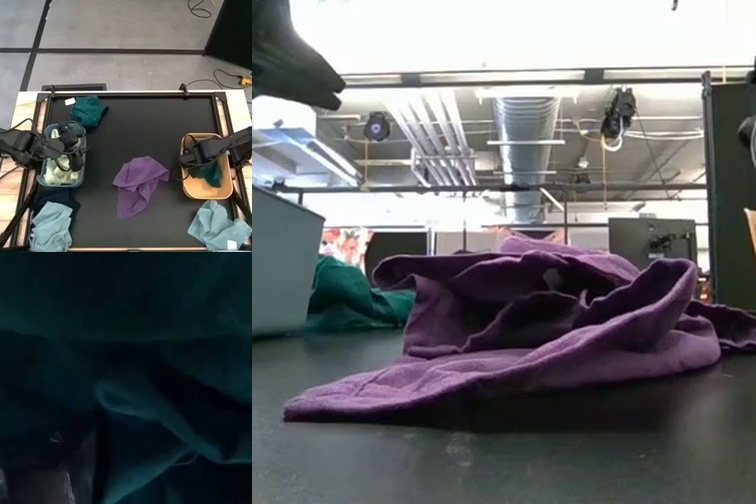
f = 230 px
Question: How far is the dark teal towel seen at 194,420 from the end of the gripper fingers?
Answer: 0.029 meters

